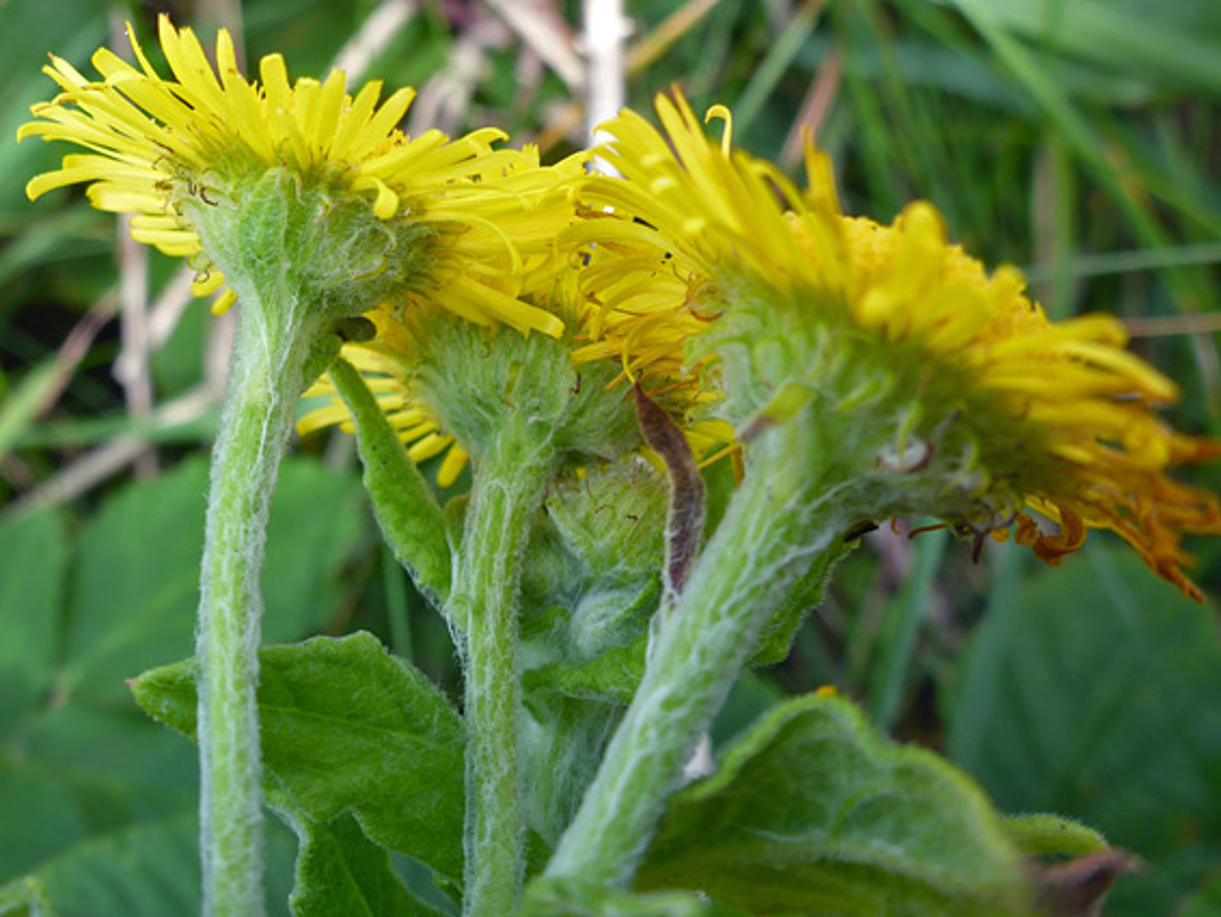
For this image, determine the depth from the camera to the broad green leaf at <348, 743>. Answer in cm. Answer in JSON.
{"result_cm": 8.2}

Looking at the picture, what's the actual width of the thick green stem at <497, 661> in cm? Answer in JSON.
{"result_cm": 0.2}

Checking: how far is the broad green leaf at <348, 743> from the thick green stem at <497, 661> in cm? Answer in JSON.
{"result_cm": 0.7}

